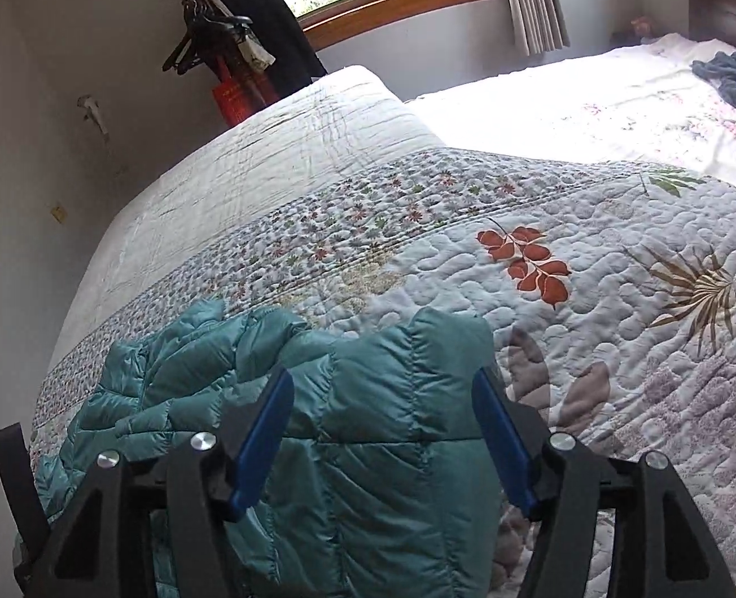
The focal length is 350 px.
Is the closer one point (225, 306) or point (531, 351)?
point (531, 351)

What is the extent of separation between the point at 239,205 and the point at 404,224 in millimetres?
319

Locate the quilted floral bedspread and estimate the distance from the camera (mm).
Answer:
(634, 314), 200 mm

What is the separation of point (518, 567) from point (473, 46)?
6.560 feet

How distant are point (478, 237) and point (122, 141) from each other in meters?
2.032

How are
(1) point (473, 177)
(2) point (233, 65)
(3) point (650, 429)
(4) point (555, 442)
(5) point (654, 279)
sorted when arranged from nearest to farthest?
1. (4) point (555, 442)
2. (3) point (650, 429)
3. (5) point (654, 279)
4. (1) point (473, 177)
5. (2) point (233, 65)

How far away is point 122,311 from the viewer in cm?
51.1

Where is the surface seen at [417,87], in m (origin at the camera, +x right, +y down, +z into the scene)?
(0.250, -1.102, 1.546)

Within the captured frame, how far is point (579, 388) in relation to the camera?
19.4 cm

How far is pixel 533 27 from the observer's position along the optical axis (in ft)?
4.026

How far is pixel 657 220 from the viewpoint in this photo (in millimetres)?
226

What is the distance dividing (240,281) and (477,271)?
0.271m

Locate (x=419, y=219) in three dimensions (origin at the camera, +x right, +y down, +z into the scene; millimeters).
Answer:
(52, -82, 346)

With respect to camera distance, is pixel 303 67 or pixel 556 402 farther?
pixel 303 67

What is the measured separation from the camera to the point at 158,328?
417mm

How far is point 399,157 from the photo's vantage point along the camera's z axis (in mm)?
432

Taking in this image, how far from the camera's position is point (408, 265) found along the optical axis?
0.314 m

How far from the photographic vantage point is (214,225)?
525mm
